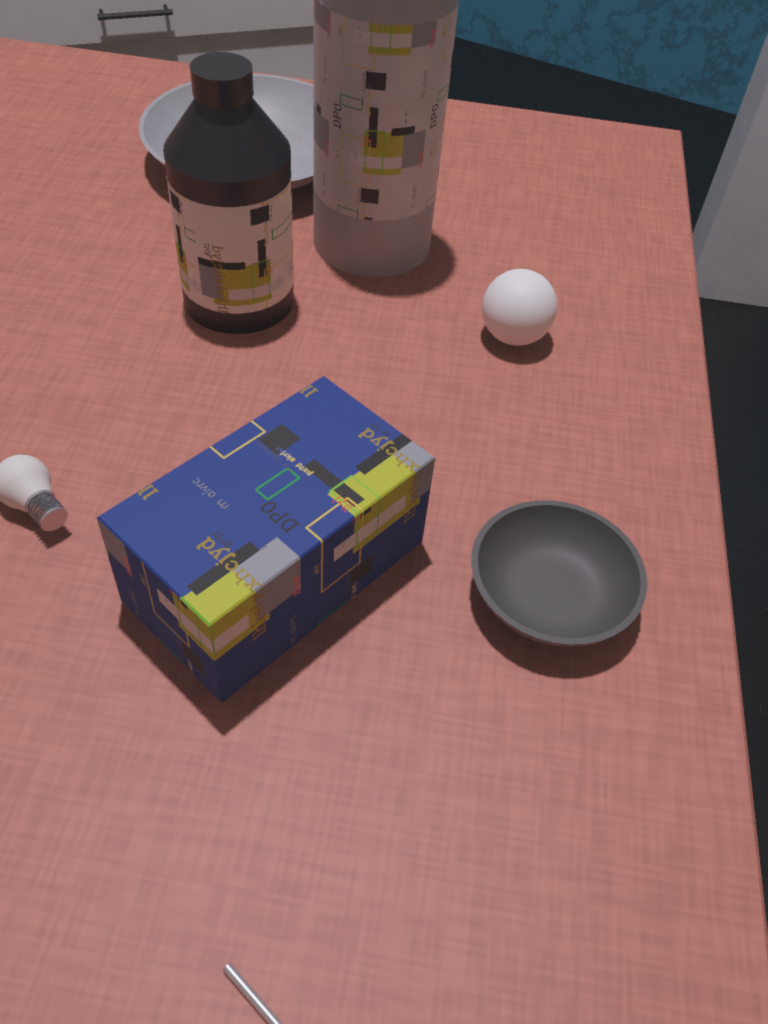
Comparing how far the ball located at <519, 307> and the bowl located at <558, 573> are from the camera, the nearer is the bowl.
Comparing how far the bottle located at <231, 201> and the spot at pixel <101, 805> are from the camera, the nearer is the spot at pixel <101, 805>.
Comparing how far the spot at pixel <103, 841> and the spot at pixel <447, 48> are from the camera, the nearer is the spot at pixel <103, 841>.
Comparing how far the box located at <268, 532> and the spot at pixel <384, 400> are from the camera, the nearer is the box located at <268, 532>.
